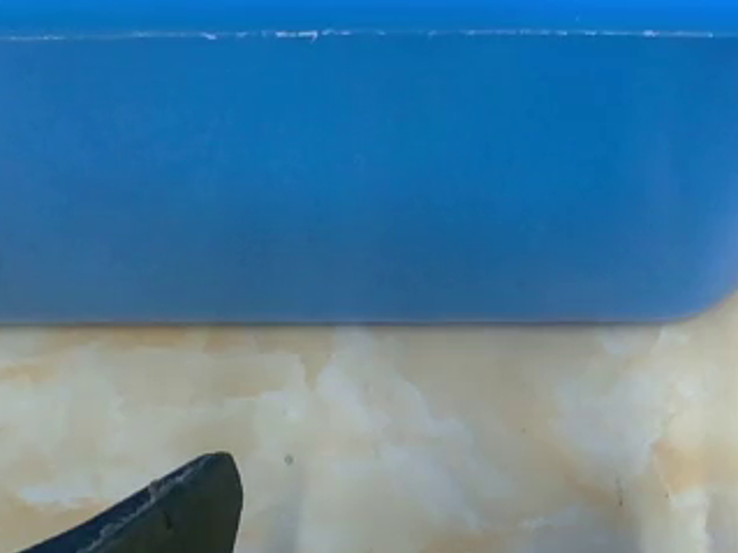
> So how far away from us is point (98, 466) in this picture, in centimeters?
21.9 centimeters
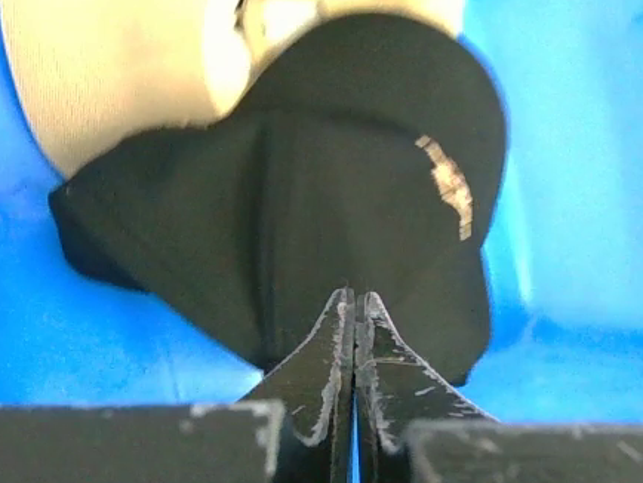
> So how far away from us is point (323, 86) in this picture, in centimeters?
26.4 centimeters
